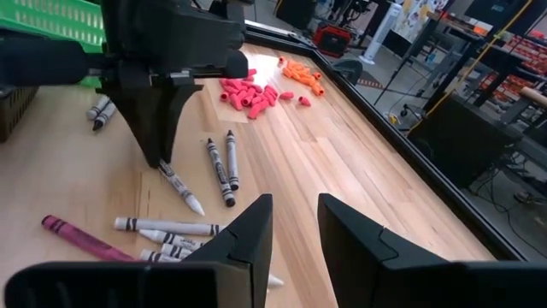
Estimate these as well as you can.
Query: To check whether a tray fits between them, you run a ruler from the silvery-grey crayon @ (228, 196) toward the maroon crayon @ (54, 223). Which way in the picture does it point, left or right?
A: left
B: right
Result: A
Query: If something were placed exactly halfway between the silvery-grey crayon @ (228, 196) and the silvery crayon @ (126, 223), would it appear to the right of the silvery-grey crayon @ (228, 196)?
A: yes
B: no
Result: B
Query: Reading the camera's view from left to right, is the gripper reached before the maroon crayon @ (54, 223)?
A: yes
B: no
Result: B
